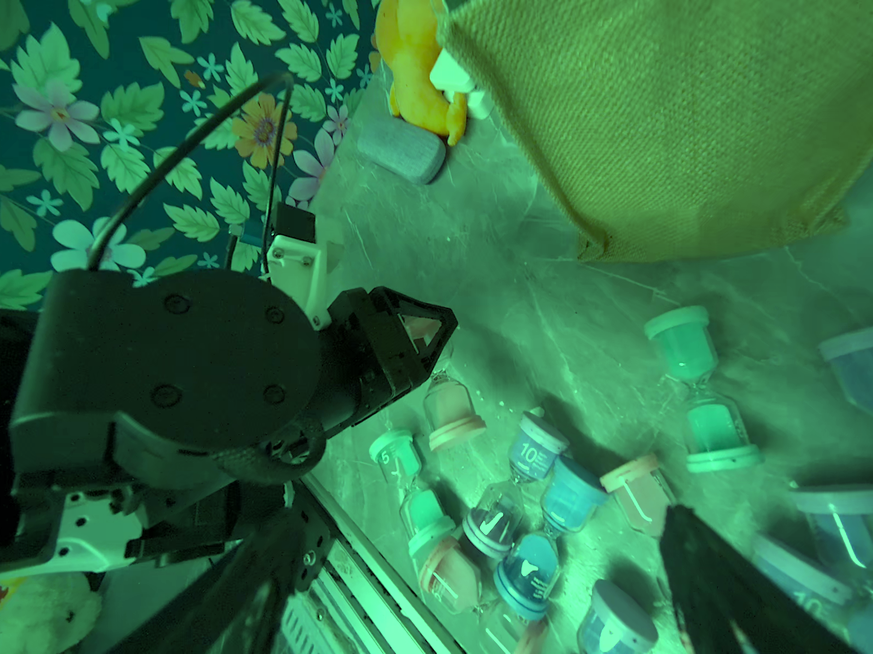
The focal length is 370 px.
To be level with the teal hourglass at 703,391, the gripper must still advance 14.9 cm.
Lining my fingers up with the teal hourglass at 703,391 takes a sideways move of 16.2 cm to the right.
